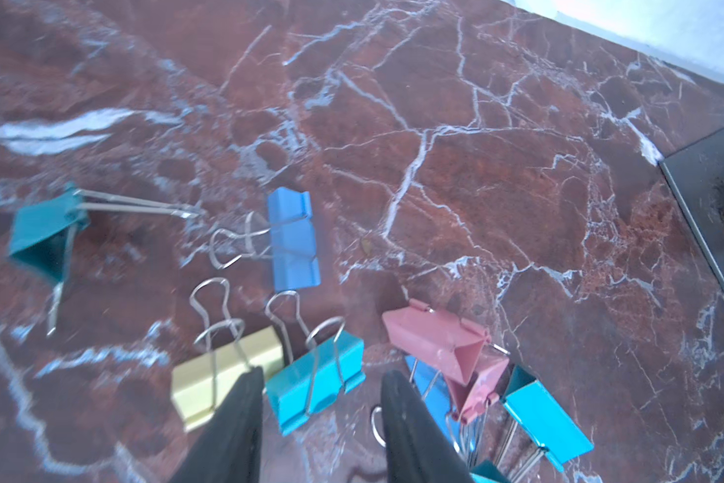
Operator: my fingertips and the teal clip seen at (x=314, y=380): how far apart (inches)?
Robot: ~2.7 in
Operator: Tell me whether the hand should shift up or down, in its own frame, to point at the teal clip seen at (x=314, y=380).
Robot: down
